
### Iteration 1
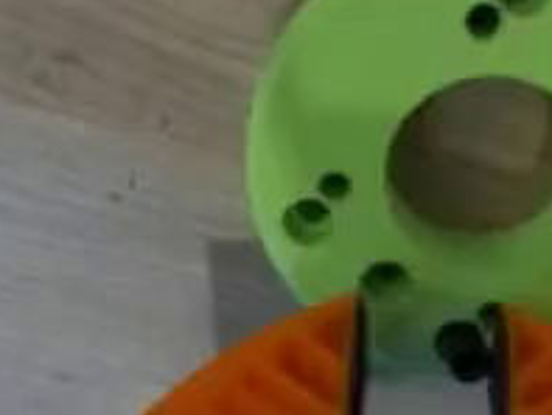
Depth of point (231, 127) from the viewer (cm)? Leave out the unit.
21.0
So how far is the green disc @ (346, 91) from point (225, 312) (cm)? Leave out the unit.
6.0
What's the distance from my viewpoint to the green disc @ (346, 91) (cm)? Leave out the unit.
19.1
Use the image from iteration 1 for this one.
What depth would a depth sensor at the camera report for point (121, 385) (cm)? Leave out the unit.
23.4
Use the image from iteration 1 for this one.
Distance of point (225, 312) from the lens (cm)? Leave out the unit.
22.5

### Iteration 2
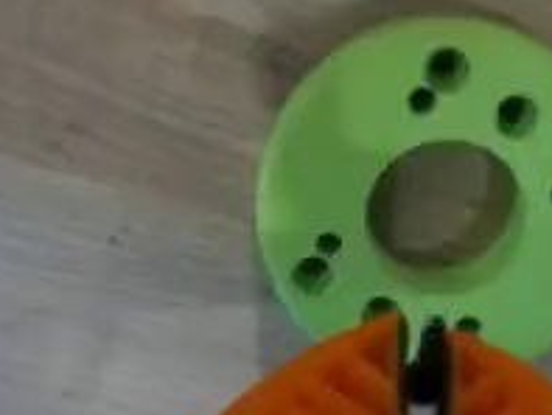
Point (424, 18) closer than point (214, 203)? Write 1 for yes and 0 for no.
1
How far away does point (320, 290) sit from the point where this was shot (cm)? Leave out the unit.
24.4
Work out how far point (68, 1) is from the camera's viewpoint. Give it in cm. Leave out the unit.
24.6

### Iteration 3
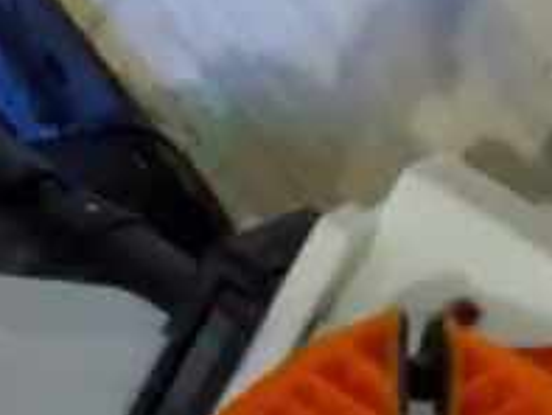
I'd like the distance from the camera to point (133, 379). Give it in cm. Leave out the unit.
23.1
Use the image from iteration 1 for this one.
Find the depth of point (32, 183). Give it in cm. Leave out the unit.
21.9
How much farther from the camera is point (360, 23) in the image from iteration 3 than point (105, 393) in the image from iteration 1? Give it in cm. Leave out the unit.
16.5

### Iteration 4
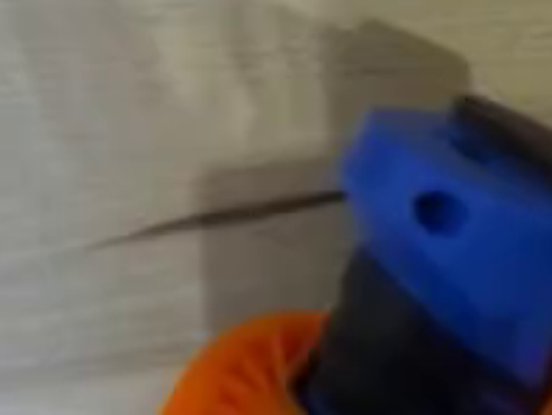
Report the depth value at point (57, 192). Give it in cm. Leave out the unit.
20.8
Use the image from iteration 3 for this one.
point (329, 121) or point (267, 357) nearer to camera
point (267, 357)
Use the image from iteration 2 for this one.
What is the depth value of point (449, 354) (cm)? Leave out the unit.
18.3
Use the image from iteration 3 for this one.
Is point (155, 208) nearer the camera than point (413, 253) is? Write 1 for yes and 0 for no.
0
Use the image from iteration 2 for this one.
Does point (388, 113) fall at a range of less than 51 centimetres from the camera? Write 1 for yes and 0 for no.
1
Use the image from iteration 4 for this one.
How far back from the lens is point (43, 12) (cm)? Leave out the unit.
19.4
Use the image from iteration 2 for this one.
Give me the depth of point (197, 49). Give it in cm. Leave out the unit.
24.7
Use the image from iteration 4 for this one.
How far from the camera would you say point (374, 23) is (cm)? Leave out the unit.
19.7
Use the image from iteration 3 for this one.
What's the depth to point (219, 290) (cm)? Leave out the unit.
22.2
